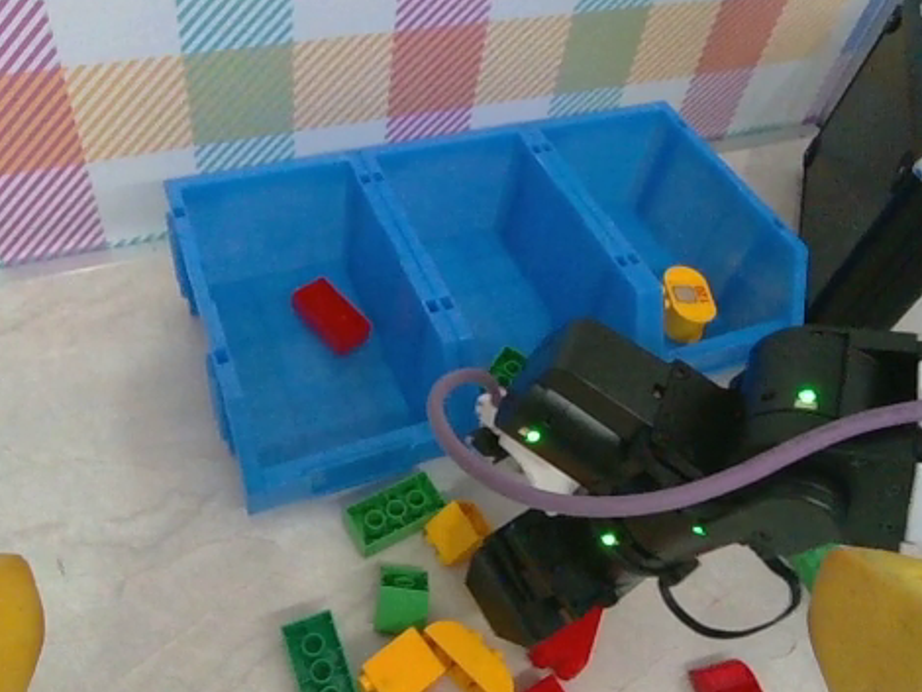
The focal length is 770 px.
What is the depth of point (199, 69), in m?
0.60
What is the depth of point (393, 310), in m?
0.58
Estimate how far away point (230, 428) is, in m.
0.47
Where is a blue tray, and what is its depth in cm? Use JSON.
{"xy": [469, 242], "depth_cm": 72.0}
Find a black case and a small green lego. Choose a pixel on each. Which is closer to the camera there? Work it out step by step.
Black case: pixel (905, 167), depth ≈ 54.5 cm
Small green lego: pixel (403, 583), depth ≈ 49.1 cm
Comparison: 49.1 < 54.5
Answer: small green lego
